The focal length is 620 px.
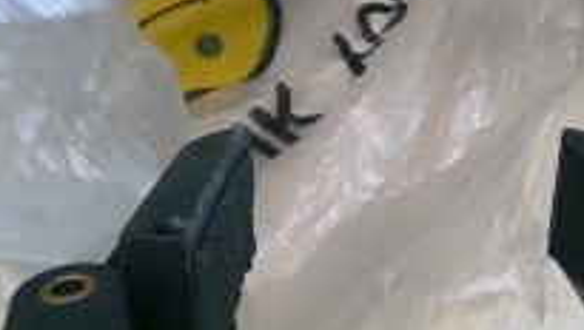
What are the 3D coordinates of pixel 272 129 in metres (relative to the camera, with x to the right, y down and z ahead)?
(-0.007, -0.014, 0.246)

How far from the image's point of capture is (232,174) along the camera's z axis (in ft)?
0.300

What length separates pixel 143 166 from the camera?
0.749 ft

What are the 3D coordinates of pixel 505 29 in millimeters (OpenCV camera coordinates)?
(99, -62, 275)

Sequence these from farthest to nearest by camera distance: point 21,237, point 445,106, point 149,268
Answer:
point 445,106 → point 21,237 → point 149,268

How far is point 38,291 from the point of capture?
0.071m

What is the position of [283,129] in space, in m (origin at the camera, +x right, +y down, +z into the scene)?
(-0.003, -0.014, 0.246)

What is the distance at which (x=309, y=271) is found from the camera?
0.219 m

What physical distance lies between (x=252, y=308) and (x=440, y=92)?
0.118 metres

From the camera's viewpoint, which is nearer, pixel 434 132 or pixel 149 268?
pixel 149 268

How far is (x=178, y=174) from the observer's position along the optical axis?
89 mm

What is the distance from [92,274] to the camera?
0.074m

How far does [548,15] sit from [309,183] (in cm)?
14.5

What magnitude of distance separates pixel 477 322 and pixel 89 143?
0.152m

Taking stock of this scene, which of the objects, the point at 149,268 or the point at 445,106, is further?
the point at 445,106

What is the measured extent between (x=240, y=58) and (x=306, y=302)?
0.106 meters

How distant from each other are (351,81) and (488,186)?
7.1cm

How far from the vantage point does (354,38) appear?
0.890 ft

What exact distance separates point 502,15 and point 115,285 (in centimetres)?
25.3

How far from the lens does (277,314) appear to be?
0.213m

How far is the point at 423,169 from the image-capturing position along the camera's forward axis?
0.785 feet

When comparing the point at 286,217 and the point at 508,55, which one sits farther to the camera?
the point at 508,55

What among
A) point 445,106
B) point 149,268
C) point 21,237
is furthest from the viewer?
point 445,106
